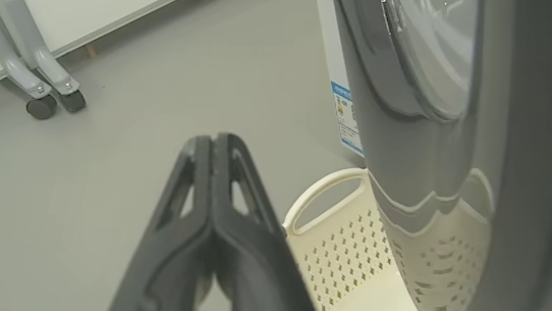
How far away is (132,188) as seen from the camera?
83.5 centimetres

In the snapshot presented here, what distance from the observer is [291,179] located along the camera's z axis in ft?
2.559

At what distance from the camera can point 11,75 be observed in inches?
40.87

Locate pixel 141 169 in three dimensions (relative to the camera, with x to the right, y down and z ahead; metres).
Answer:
(-0.239, 0.026, 0.870)

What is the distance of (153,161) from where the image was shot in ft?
2.939

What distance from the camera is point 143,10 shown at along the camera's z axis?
3.881ft

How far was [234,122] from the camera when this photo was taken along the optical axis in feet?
3.030

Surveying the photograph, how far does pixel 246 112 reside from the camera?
948 mm

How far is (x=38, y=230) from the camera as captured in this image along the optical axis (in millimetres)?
800

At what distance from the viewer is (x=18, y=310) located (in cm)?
70.5
